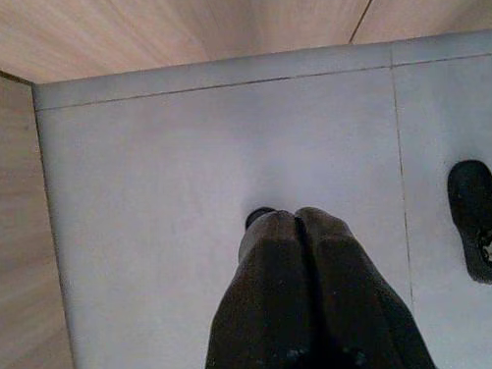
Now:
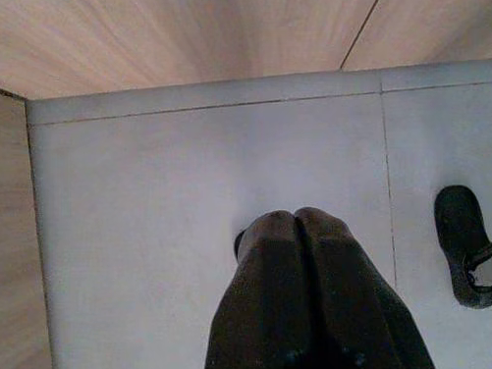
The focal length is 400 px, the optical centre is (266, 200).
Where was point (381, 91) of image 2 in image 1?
[392, 65]
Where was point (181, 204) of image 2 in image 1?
[191, 186]
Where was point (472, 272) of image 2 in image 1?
[487, 247]
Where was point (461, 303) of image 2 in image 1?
[474, 279]
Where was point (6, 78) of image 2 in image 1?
[12, 61]
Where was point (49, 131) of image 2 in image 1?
[57, 115]
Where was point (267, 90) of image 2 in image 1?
[275, 68]
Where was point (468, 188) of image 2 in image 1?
[482, 163]
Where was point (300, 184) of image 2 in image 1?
[310, 162]
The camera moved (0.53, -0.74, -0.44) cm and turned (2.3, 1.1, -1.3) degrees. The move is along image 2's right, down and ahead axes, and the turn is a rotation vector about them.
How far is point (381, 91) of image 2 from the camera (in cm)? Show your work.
In image 1: (392, 65)
Lens distortion: small
With the camera's turn undone = (392, 65) rotated by (-2.3, -1.1, 1.3) degrees = (385, 86)
Disparity in y = 86 - 91 = -5 px, too small to triangulate
Estimated depth ~ 64.5 cm
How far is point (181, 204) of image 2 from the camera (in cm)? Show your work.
In image 1: (191, 186)
Lens distortion: small
With the camera's turn undone = (191, 186) rotated by (-2.3, -1.1, 1.3) degrees = (183, 200)
Disparity in y = 200 - 204 = -4 px, too small to triangulate
Estimated depth ~ 66.0 cm
